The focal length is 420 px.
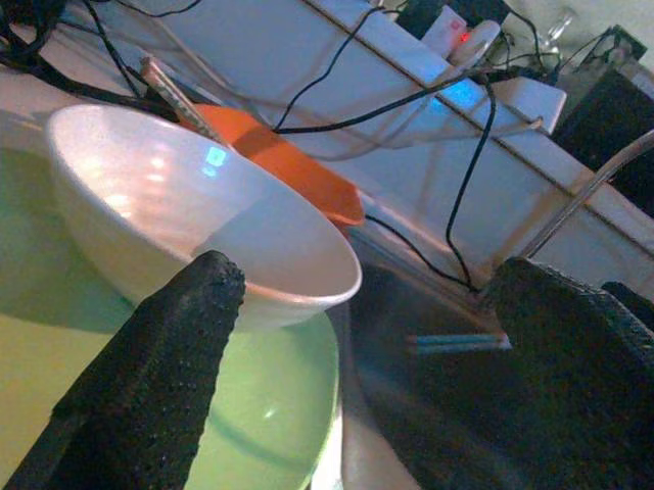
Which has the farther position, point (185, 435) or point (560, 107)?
point (560, 107)

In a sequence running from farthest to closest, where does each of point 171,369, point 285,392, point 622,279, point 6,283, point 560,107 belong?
1. point 622,279
2. point 560,107
3. point 285,392
4. point 6,283
5. point 171,369

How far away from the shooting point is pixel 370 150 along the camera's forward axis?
56.4 centimetres

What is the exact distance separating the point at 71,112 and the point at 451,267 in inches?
21.22

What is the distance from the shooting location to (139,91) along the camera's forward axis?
0.49m

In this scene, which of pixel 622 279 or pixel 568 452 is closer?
pixel 568 452

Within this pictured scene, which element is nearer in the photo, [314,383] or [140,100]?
[314,383]

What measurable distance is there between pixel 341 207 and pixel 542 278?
35.6cm

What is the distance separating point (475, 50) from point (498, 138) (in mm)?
116

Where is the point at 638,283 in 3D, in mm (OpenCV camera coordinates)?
(471, 56, 634)

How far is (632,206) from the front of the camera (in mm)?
573

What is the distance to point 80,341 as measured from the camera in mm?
171

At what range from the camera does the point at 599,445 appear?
0.211 ft

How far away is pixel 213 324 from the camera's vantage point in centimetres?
8.5

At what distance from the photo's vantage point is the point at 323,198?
45.1 cm

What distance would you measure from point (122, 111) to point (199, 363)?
0.18 m

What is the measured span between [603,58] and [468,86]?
0.33 meters

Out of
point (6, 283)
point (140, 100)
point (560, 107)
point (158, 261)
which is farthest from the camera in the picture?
point (560, 107)

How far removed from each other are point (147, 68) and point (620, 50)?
2.533 ft

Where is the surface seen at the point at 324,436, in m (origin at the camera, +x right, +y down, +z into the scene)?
(-0.004, 0.093, 0.203)

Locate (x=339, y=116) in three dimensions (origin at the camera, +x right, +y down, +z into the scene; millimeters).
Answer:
(10, -169, 540)

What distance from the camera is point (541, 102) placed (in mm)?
508

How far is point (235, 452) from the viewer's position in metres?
0.17
